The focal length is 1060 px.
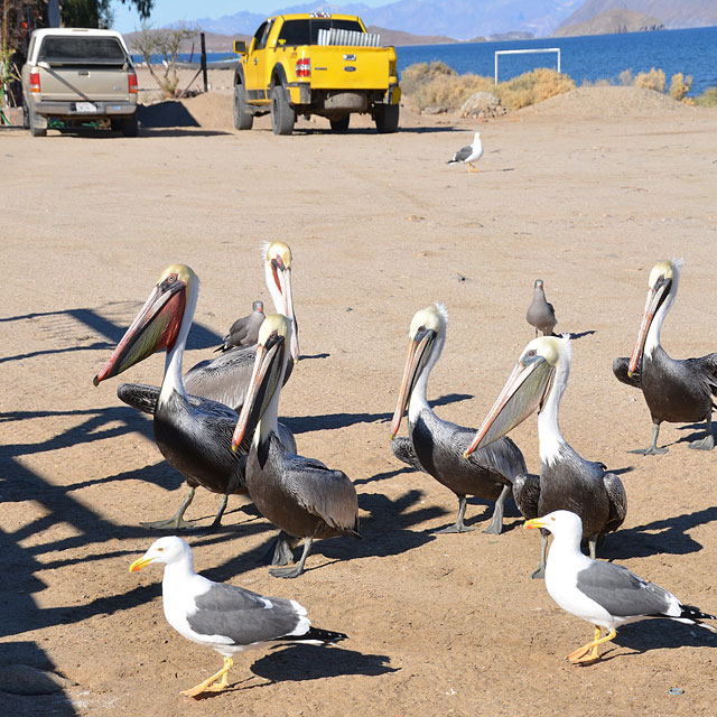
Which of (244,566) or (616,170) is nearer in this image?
(244,566)

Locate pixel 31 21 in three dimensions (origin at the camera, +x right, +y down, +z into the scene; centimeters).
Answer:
(-875, -902, 2848)

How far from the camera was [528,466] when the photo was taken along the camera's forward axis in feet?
20.0

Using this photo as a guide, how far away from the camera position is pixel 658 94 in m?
31.2

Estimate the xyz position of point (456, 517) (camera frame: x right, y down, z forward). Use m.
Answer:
(0.51, 0.83, 5.56)

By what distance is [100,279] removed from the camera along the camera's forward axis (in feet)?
34.7

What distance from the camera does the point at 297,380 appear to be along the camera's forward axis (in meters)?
7.62

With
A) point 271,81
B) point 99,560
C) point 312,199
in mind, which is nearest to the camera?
point 99,560

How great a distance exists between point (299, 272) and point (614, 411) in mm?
4682

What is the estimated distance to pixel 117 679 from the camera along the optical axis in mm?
3875

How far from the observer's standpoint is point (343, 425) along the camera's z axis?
22.2 feet

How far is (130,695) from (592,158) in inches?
680

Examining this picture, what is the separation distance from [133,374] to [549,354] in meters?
3.87

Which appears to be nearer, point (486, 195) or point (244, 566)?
point (244, 566)

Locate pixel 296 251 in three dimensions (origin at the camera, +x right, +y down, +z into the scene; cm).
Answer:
(-70, -120, 1189)

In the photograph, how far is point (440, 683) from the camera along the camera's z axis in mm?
3842

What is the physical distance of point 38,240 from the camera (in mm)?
12602

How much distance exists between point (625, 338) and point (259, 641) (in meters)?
5.50

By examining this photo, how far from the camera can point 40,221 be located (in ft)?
45.5

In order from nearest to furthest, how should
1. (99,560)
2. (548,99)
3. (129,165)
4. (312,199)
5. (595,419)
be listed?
1. (99,560)
2. (595,419)
3. (312,199)
4. (129,165)
5. (548,99)

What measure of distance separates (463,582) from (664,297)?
8.12ft

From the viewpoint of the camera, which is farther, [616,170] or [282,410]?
[616,170]

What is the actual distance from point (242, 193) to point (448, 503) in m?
11.1
